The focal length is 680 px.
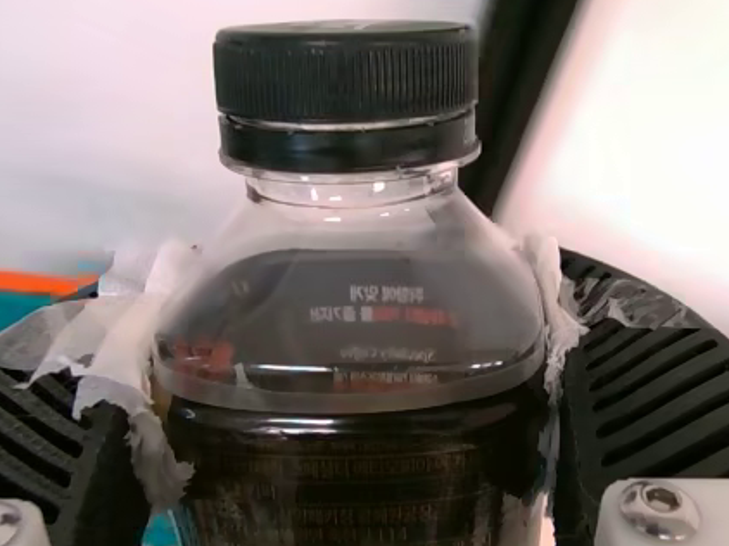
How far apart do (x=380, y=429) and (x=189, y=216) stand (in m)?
0.464

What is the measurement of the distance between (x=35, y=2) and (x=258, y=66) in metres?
0.369

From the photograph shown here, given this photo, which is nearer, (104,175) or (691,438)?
(691,438)

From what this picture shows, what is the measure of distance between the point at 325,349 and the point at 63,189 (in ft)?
1.631

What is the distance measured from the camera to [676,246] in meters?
0.450

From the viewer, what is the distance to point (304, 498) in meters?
0.088

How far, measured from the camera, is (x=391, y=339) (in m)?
0.088

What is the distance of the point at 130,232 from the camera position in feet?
1.818

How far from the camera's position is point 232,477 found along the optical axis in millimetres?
89

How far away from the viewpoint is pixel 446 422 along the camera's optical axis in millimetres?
86

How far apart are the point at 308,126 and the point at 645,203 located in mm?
385

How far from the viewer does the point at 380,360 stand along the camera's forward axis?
0.285 ft

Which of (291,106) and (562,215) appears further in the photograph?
(562,215)

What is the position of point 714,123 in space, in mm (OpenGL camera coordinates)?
(198, 85, -367)

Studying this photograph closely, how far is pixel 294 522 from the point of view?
0.293ft

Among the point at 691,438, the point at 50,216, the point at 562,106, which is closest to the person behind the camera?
the point at 691,438

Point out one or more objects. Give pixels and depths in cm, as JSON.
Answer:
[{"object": "black-capped bottle", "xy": [358, 538], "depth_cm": 8.9}]

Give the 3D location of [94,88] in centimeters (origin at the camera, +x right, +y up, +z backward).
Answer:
(-17.1, 11.7, -43.6)
